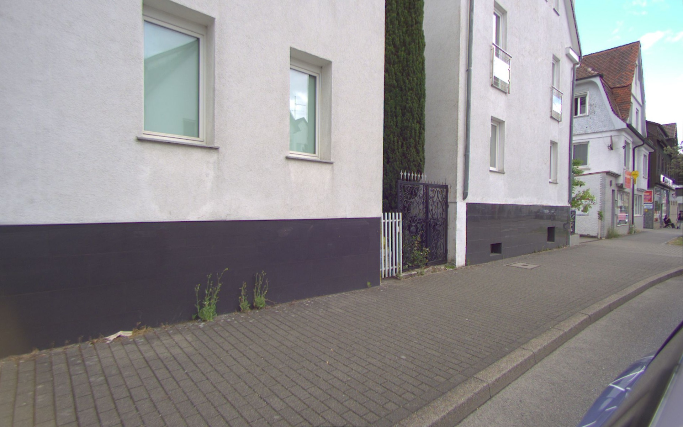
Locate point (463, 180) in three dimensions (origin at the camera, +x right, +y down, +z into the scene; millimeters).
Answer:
(2974, -664, 8321)

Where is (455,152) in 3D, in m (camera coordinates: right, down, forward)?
(2.73, -1.26, 8.17)

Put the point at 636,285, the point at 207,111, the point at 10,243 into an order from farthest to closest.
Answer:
the point at 636,285 → the point at 207,111 → the point at 10,243

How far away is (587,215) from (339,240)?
63.2 ft

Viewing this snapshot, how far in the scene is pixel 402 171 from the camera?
7.02 meters

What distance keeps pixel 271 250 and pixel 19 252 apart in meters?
2.51

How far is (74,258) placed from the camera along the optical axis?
3.28m

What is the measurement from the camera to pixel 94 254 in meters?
3.38

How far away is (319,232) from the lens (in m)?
5.26

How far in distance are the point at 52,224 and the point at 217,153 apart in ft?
5.69

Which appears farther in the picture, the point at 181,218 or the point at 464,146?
the point at 464,146

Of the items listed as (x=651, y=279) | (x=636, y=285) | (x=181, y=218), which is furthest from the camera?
(x=651, y=279)

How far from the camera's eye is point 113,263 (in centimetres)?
349

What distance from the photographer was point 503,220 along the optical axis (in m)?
9.74

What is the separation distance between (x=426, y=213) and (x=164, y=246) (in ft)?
17.8

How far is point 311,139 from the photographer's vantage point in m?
5.68

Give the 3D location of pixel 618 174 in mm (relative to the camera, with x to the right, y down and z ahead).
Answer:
(15862, -1895, 19891)

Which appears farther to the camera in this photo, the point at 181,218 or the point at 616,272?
the point at 616,272

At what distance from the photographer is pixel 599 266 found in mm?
8845

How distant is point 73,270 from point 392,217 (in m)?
4.89

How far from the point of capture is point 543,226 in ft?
38.5

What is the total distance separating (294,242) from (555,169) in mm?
11896

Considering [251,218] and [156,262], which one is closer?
[156,262]
